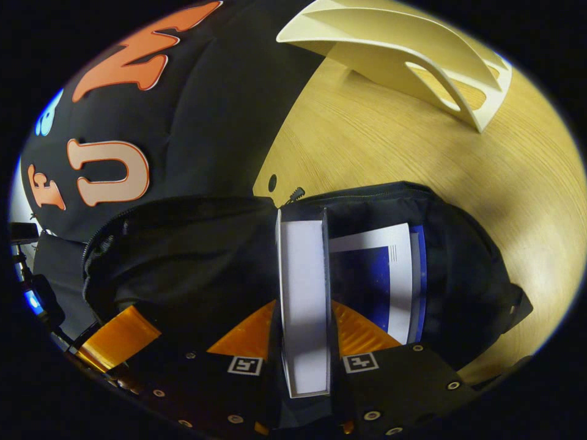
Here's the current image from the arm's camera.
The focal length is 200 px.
For this image, determine the depth of point (292, 134). Answer in metres. Return JSON. Answer: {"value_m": 0.475}
Please compute the straight-line distance between point (292, 134) and point (145, 143). Answer in metres. Return JSON. Answer: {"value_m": 0.407}
Tell me the distance from the viewpoint to point (177, 117). Answer in metres. Return JSON. Answer: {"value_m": 0.363}
Depth to point (282, 253), please. Answer in metres. Return JSON. Answer: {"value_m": 0.134}
